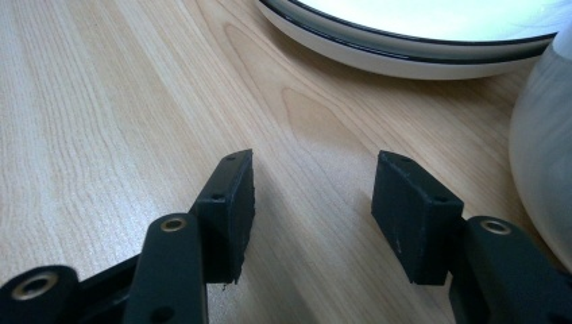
> Tell me the distance from the camera to the spot at [374, 294].
0.094 m
> Quick one: depth of the spot at [536, 290]?
0.049 m
> Are the camera and the spot at [296, 146] separated by more than 0.3 m? Answer yes or no.
No
> Depth of the spot at [484, 158] from the viewer?
0.120 m
> Give an estimate of the distance between the spot at [374, 294] and the spot at [484, 158].
0.074 m
> Based on this photo, what's the distance between the spot at [418, 99] and the spot at [279, 66]?
0.068 m
> What's the distance to the spot at [279, 66] from the camera position?
0.147 m
> How far into the scene is the spot at [77, 157], counting from the camera?
0.120 m
